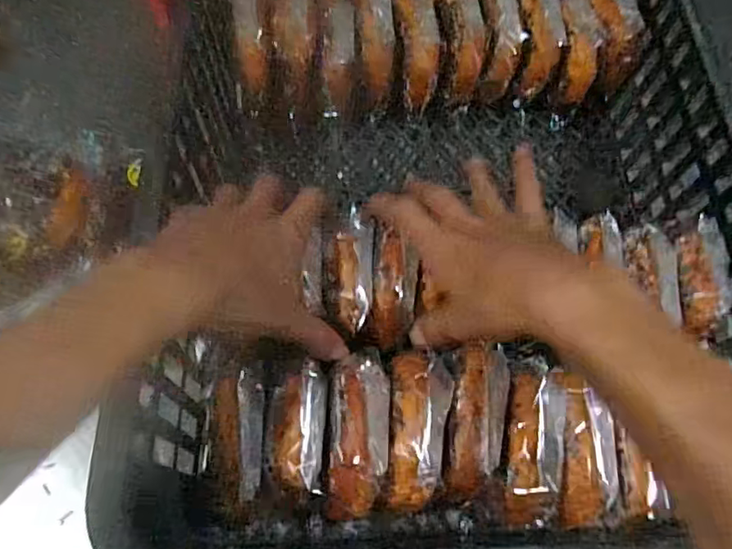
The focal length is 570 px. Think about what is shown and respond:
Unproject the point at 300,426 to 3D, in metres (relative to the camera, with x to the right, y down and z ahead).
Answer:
(-0.038, 0.088, 0.335)

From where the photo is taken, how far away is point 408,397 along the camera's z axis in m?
0.35

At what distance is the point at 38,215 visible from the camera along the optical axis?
1.472ft

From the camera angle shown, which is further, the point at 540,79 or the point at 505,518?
the point at 540,79

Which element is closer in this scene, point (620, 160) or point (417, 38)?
point (417, 38)

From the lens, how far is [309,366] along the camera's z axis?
1.130ft

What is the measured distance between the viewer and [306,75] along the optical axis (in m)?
0.49

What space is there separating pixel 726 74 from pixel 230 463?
0.44 meters

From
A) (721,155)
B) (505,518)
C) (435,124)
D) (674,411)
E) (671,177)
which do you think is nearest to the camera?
(674,411)

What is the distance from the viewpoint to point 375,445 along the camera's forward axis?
0.33 meters

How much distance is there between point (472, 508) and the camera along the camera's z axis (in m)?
0.34

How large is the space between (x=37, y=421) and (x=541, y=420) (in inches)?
14.91

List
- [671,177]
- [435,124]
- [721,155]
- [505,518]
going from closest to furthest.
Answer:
[505,518], [721,155], [671,177], [435,124]

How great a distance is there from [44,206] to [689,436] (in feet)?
1.51

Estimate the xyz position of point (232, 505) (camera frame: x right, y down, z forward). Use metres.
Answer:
(-0.077, 0.134, 0.336)

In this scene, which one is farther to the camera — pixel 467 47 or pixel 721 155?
pixel 467 47

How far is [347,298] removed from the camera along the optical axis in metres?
0.38

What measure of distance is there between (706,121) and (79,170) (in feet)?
1.67

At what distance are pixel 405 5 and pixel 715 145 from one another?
0.904 feet

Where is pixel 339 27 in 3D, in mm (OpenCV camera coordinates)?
(-22, -214, 485)

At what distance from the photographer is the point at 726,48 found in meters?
0.42

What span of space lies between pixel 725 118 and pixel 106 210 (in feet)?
1.60

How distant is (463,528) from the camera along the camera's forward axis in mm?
339
